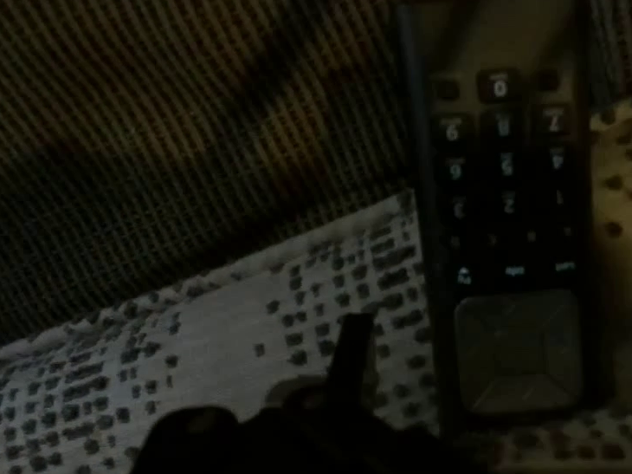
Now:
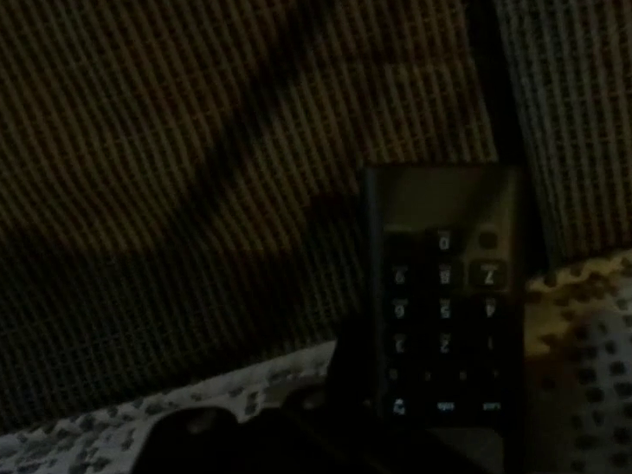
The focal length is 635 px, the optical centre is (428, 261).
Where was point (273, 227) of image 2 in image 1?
[295, 83]
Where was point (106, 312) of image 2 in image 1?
[133, 190]
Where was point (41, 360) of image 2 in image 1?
[77, 244]
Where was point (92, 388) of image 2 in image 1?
[132, 268]
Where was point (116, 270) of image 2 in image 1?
[137, 144]
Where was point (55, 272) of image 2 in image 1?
[75, 151]
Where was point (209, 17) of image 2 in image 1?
out of view
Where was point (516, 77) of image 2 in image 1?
out of view
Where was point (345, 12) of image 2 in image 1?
out of view
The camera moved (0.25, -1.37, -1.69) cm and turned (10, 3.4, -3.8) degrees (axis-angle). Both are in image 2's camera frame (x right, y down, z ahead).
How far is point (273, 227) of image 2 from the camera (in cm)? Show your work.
Match in image 1: (295, 83)
Lens distortion: small
Without the rotation = (295, 83) rotated by (-10, -3.4, 3.8) degrees = (269, 187)
Parallax in y = 187 - 227 = -40 px
Pixels from centre = 187 - 261 = -74 px
Depth = (focal length × move down - pixels from centre × move ahead) / parallax = (635 × (-1.37) - (-74) × (-1.69)) / (-40) = (-869.95 - 125.06) / (-40) = -995.01 / (-40) = 24.9 cm
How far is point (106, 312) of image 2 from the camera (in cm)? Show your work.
Match in image 1: (133, 190)
Lens distortion: small
Without the rotation = (133, 190) rotated by (-10, -3.4, 3.8) degrees = (90, 280)
Parallax in y = 280 - 312 = -32 px
Pixels from centre = 280 - 261 = 19 px
Depth = (focal length × move down - pixels from centre × move ahead) / parallax = (635 × (-1.37) - 19 × (-1.69)) / (-32) = (-869.95 - (-32.11)) / (-32) = -837.84 / (-32) = 26.2 cm
